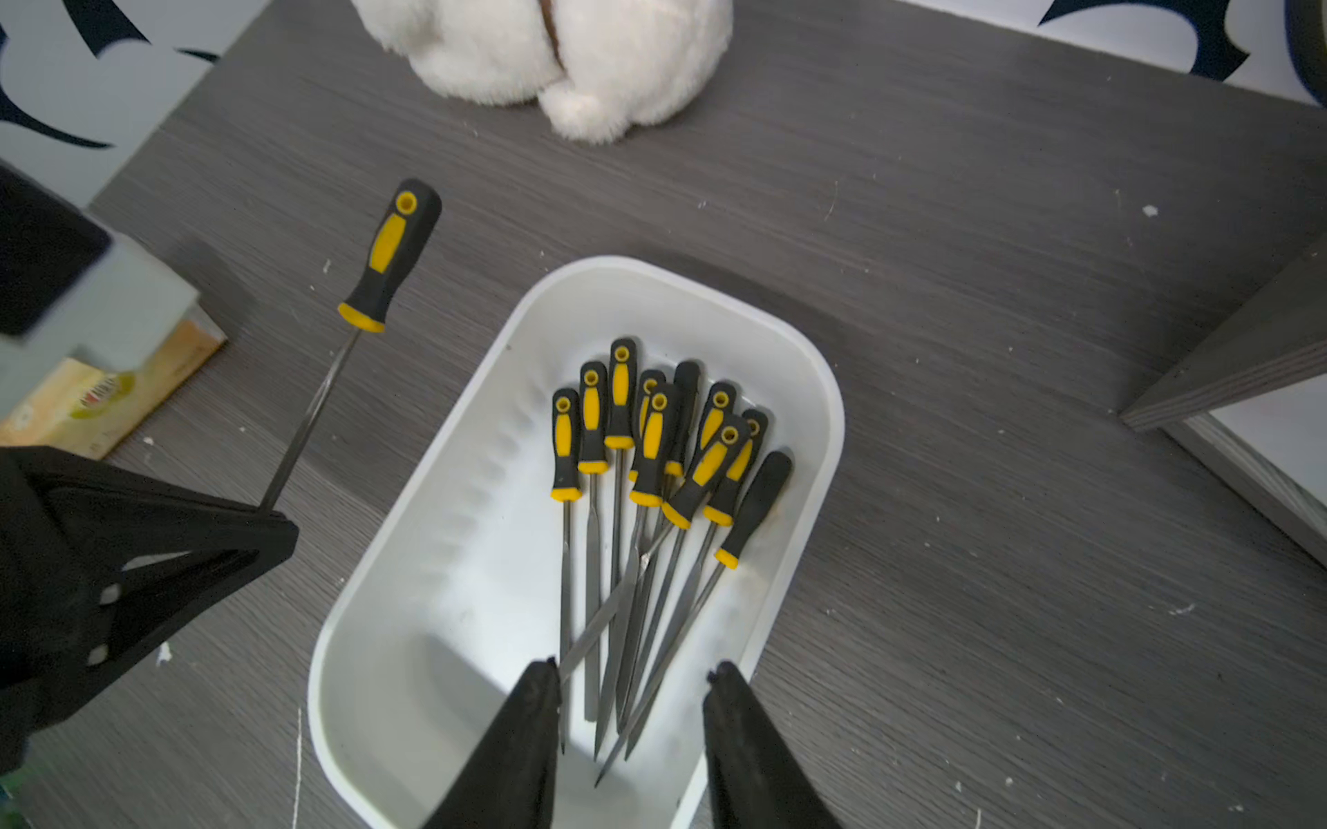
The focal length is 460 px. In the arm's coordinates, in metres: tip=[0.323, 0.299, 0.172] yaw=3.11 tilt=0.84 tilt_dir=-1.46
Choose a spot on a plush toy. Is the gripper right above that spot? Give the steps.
Plush toy: at (615, 61)
Spot straight below the gripper: (687, 639)
Gap right in the picture ~ -0.029 m
Gap up in the picture ~ 0.292 m
Picture right, in the arm's axes = (cos(yaw), sin(yaw)) = (cos(3.11), sin(3.11)) = (-1.000, 0.032)
Picture up, in the arm's axes = (-sin(yaw), cos(yaw)) = (-0.032, -1.000)
Move = gap right * picture right + gap up * picture up = -0.029 * (-1.000, 0.032) + 0.292 * (-0.032, -1.000) = (0.020, -0.293) m
New position = tip + move = (0.323, 0.299) + (0.020, -0.293) = (0.343, 0.006) m
Length of the move = sqrt(0.020**2 + (-0.293)**2) = 0.294 m
Lined up (within 0.02 m)? 0.294 >= 0.02, so no
